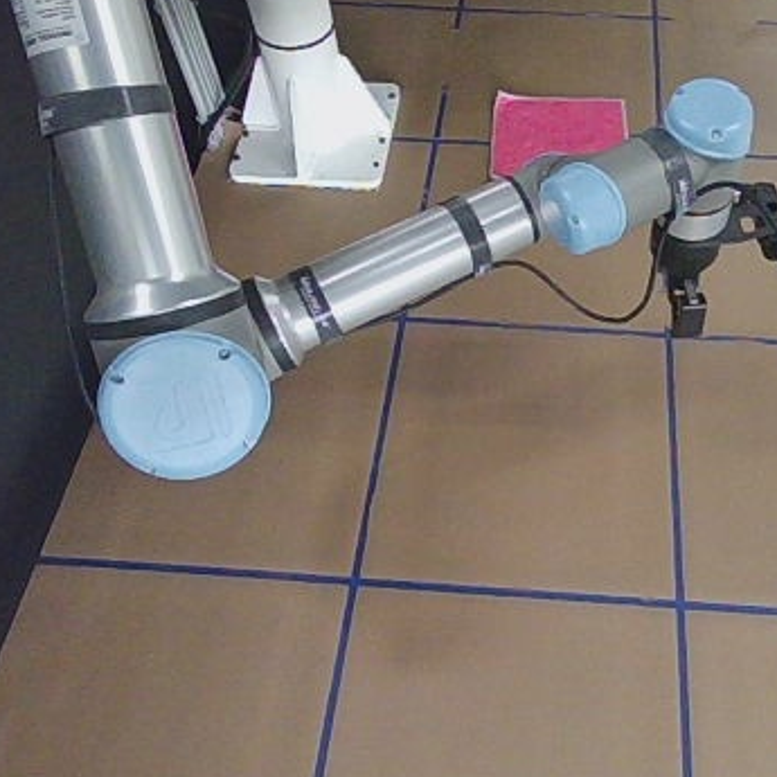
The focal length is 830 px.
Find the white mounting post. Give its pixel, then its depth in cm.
(309, 118), 136.0 cm
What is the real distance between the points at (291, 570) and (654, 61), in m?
1.160
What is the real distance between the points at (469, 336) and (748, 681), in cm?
59.1
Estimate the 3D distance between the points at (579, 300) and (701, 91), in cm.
57.5
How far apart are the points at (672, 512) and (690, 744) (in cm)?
27.6
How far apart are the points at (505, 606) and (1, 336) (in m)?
0.727
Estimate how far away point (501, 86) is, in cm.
157.9
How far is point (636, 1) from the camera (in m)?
1.734
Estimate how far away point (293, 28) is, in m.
1.235
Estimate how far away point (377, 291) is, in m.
0.788
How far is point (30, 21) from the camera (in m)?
0.552
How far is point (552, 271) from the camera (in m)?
1.311
